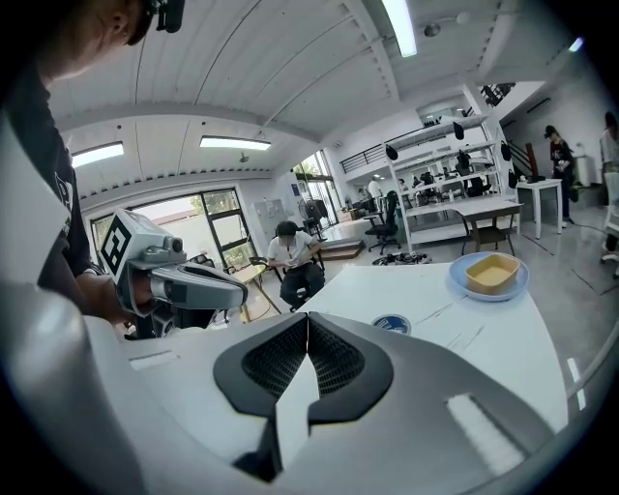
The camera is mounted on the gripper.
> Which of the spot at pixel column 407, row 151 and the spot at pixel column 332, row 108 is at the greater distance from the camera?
The spot at pixel column 407, row 151.
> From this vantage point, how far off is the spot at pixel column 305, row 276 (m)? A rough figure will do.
1.6 metres.
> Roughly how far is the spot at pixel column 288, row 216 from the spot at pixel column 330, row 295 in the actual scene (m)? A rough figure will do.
4.3 metres.
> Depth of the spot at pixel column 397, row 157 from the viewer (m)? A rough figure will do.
1.9 metres.
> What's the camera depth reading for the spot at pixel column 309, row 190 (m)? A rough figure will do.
5.4 metres.
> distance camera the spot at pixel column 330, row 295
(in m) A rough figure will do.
0.6 metres.
